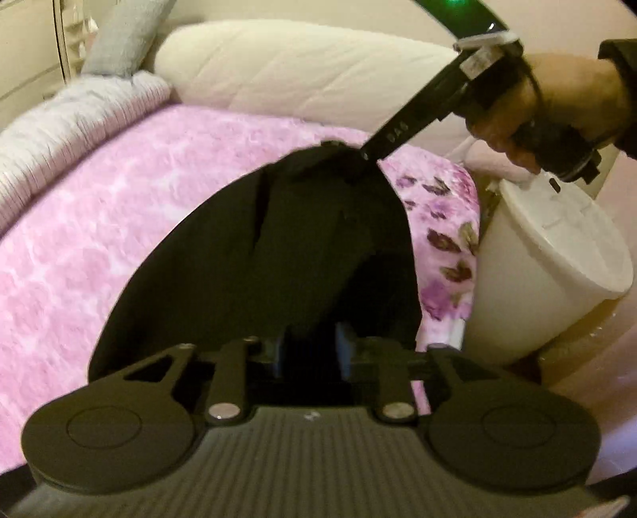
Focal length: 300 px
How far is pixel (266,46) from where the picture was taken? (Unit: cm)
65.3 cm
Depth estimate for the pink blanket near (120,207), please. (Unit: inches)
19.8 in
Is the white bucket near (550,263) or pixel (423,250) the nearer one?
Pixel (423,250)
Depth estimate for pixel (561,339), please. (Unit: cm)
65.4 cm
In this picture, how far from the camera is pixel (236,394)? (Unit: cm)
6.6 cm
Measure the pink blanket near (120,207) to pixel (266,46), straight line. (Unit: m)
0.558 m
